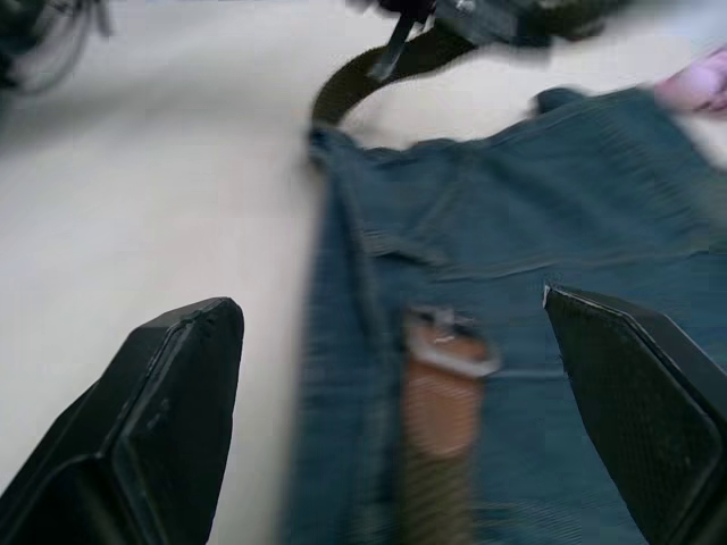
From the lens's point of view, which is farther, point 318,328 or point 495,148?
point 495,148

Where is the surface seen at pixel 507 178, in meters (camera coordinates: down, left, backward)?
(-0.059, -0.095, -0.294)

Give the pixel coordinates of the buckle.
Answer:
[448, 340]

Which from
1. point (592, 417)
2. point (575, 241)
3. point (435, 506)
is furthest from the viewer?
point (575, 241)

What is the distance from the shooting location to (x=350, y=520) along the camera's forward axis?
152 millimetres

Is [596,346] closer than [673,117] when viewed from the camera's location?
Yes

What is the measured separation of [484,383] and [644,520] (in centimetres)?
12.3

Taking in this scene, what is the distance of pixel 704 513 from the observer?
0.189 ft

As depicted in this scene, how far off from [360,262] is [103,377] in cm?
16.9

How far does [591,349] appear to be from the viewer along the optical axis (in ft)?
0.270

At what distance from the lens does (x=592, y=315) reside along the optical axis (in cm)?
8.2

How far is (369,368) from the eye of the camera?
188mm

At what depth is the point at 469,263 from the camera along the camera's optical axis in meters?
0.240

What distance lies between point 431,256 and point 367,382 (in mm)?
83

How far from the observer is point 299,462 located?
6.66 inches

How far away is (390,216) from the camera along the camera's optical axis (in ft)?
0.825

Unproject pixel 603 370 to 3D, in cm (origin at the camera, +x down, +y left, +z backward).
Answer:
(1.8, -4.2, -7.8)
